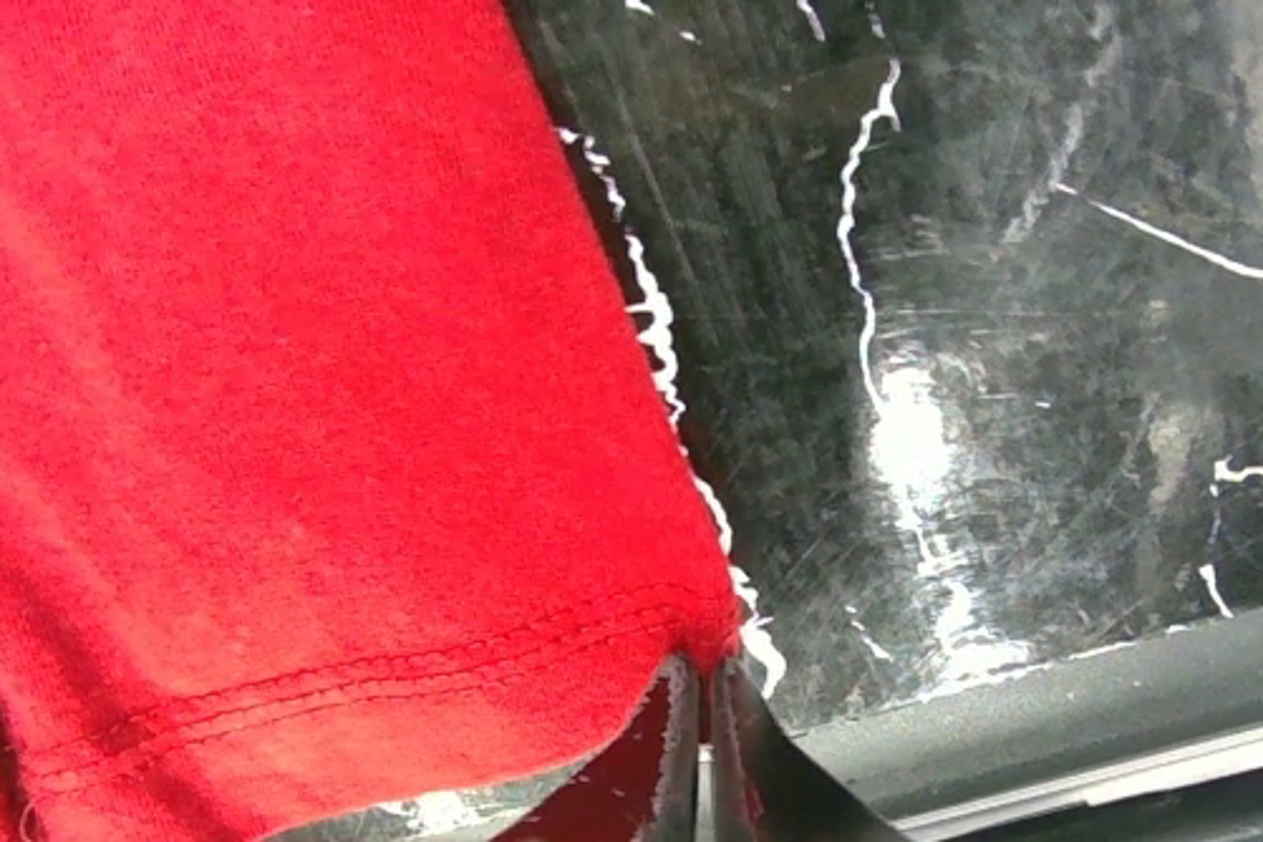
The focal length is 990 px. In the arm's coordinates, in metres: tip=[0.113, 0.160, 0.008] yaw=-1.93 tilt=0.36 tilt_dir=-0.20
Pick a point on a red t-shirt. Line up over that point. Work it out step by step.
Red t-shirt: pixel (228, 366)
Where the gripper would land: (704, 683)
Gap right in the image ≈ -0.059 m
Gap up in the image ≈ 0.051 m
Image right, in the arm's axes = (cos(yaw), sin(yaw)) = (cos(-1.93), sin(-1.93)) = (-0.352, -0.936)
Image up, in the arm's axes = (-sin(yaw), cos(yaw)) = (0.936, -0.352)
Move = gap right × image right + gap up × image up = -0.059 × (-0.352, -0.936) + 0.051 × (0.936, -0.352) = (0.069, 0.037) m
Target = tip + move = (0.113, 0.160) + (0.069, 0.037) = (0.182, 0.197) m
Distance to move = √(0.069² + 0.037²) = 0.078 m
Already lined up (within 0.02 m)? 0.078 ≥ 0.02, so no
